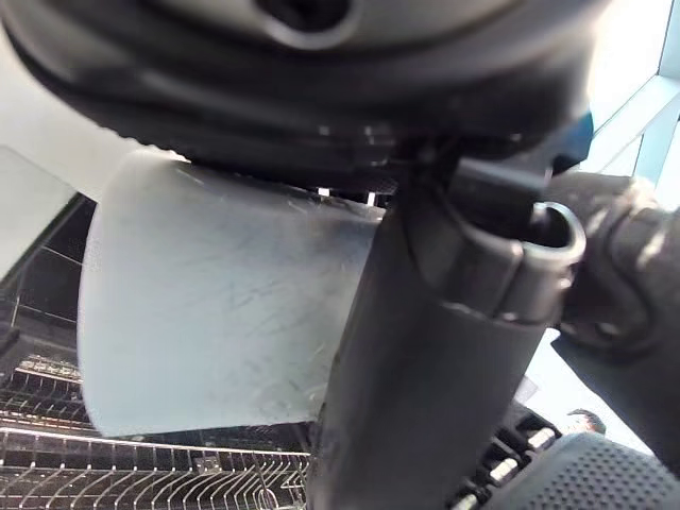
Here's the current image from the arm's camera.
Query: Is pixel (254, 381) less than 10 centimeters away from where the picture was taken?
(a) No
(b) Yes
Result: b
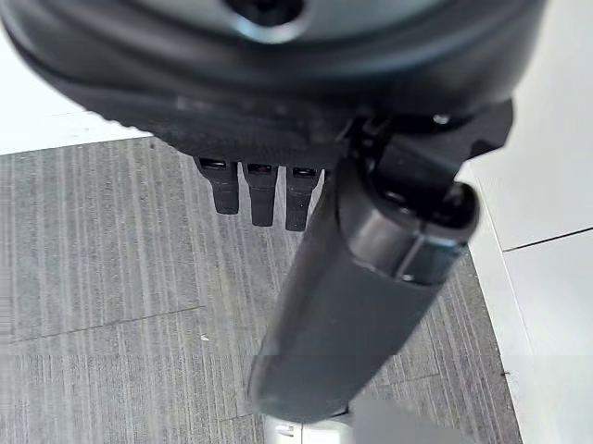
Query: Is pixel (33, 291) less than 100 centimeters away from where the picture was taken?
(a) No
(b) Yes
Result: b
